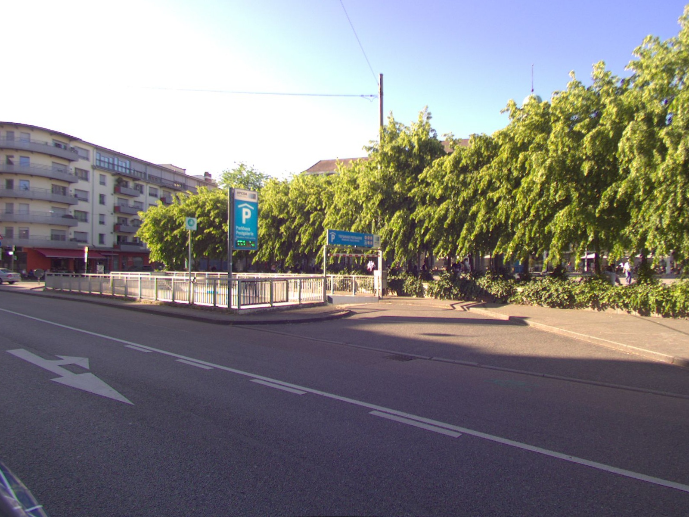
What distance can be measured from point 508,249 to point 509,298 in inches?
77.9

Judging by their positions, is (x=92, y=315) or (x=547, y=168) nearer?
(x=547, y=168)

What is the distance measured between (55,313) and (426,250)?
50.7 feet

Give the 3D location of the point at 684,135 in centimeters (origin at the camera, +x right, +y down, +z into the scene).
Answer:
(816, -288, 1042)

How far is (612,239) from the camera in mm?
12815

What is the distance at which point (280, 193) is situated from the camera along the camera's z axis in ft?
99.5

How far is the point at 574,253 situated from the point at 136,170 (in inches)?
2730

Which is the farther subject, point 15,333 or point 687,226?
point 687,226

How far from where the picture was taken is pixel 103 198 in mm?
62556

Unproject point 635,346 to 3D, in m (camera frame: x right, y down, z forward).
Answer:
(5.46, 1.60, 8.12)

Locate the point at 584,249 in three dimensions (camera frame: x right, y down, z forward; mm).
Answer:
(7505, -272, 13543)

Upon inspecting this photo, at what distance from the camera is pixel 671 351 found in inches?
299

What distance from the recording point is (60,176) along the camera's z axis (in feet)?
177

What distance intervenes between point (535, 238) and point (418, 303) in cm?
514

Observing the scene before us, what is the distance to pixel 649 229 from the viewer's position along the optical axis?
11.5 meters

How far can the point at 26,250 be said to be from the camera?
5197 centimetres

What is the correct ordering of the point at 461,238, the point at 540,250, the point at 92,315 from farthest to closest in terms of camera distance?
the point at 540,250 → the point at 461,238 → the point at 92,315

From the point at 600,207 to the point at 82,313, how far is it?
16873 millimetres

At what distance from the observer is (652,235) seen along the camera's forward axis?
1112 centimetres

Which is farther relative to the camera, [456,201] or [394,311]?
[456,201]

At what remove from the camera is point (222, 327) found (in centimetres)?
1179

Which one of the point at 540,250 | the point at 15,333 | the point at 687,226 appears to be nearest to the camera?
the point at 15,333

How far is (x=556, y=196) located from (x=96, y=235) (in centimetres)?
6330
